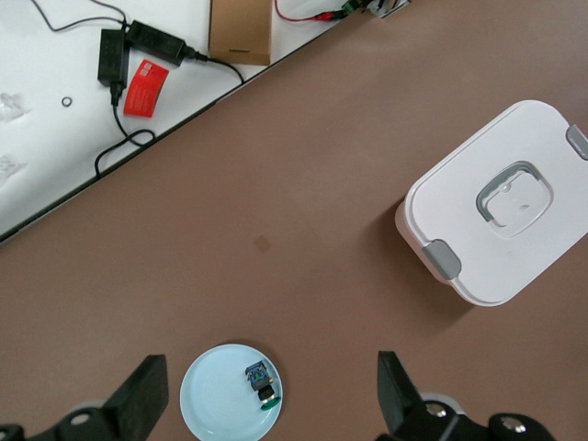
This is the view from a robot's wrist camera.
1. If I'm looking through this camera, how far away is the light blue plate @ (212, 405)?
653 millimetres
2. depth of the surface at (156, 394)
138 millimetres
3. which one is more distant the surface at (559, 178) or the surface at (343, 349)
the surface at (343, 349)
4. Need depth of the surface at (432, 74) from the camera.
740 millimetres
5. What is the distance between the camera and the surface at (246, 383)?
660 millimetres
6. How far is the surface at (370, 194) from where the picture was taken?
709 millimetres
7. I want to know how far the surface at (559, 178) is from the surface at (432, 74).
326 millimetres
